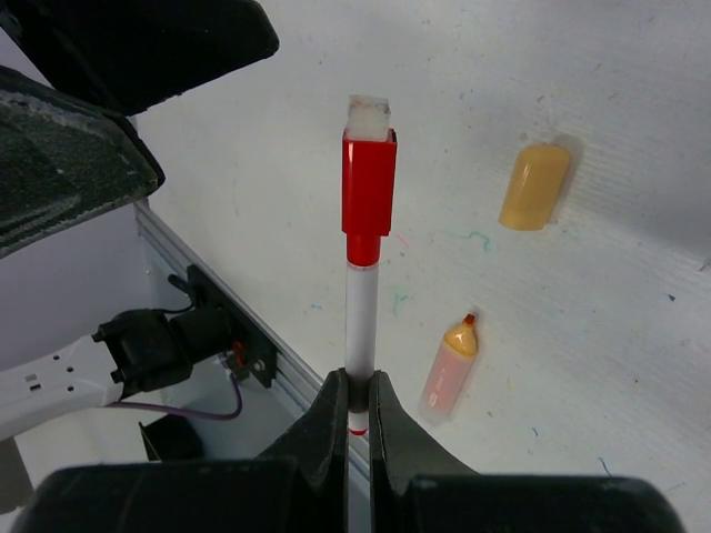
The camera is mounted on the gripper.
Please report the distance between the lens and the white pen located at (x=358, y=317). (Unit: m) roughly 0.123 m
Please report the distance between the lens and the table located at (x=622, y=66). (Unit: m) roughly 0.175 m
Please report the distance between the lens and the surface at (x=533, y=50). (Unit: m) roughly 0.197 m
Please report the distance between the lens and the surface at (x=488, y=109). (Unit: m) roughly 0.222 m
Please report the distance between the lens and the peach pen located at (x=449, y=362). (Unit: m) roughly 0.286 m
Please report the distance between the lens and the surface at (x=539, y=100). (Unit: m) roughly 0.203 m
